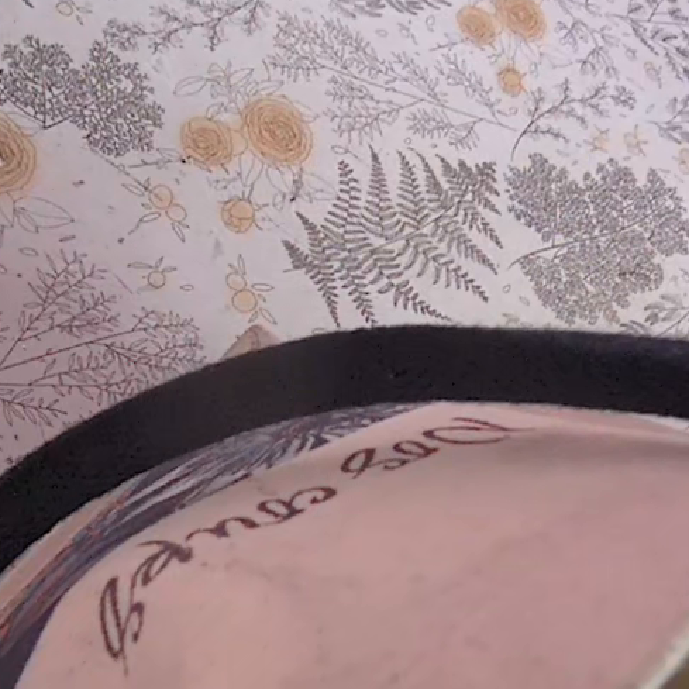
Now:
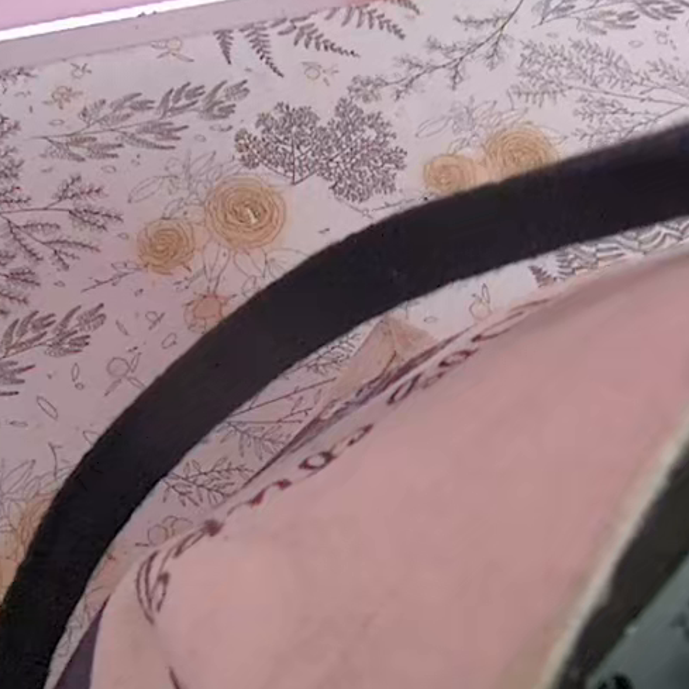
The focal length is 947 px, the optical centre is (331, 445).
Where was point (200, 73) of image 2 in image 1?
out of view
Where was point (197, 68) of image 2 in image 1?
out of view
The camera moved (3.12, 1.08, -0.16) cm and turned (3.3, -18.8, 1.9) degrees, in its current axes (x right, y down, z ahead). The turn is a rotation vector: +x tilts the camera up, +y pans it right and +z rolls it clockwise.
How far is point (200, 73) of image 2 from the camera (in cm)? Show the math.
In image 1: out of view, so can't triangulate
Estimated depth ≈ 47.9 cm
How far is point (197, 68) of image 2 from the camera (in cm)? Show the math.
In image 1: out of view, so can't triangulate
Estimated depth ≈ 48.0 cm
